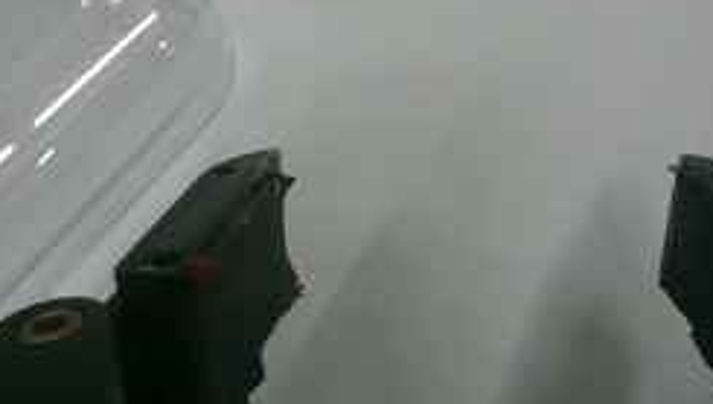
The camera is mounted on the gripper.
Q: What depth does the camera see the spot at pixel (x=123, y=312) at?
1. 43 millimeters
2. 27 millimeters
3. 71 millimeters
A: 3
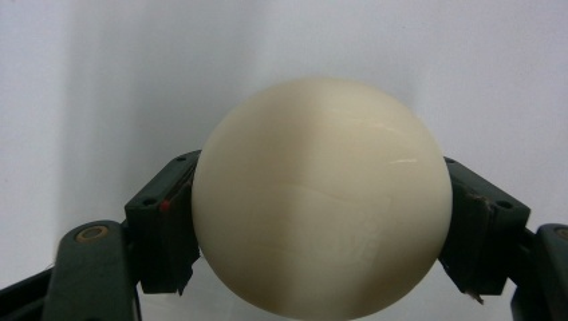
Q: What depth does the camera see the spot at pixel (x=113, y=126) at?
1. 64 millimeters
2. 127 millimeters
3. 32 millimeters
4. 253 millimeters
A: 2
